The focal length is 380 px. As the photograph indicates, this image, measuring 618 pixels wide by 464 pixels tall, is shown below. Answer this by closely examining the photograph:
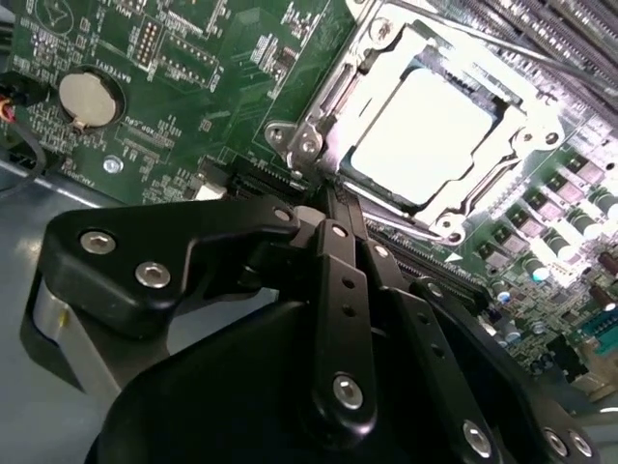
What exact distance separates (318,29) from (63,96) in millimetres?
97

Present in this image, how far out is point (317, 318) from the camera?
0.08 m

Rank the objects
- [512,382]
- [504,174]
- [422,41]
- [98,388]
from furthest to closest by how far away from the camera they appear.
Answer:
[504,174], [422,41], [512,382], [98,388]

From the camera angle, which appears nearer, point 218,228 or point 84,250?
point 84,250

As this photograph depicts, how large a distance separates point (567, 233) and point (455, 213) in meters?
0.06

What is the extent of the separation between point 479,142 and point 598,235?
8.5 cm

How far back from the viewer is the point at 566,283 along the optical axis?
0.20 m

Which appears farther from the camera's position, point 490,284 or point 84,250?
point 490,284

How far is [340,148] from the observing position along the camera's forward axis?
149mm

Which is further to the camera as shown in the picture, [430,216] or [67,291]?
[430,216]

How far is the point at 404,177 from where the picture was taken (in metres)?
0.15

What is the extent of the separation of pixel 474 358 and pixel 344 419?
0.06m

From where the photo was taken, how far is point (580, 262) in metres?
0.19

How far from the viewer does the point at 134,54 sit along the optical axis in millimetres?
137

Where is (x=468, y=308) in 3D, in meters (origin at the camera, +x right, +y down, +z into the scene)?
(0.083, 0.041, 0.196)

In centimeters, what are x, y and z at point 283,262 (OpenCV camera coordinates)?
(-0.7, 1.0, 11.0)

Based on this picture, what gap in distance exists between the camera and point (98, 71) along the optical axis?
139 mm

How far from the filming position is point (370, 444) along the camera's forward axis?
0.07m

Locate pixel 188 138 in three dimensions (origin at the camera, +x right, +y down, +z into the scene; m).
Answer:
(-0.048, -0.036, 0.155)

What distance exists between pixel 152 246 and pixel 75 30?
0.10 metres

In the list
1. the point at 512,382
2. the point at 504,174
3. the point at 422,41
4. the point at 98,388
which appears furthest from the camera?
the point at 504,174

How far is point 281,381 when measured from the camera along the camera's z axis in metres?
0.07

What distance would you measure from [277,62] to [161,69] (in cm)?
4.3
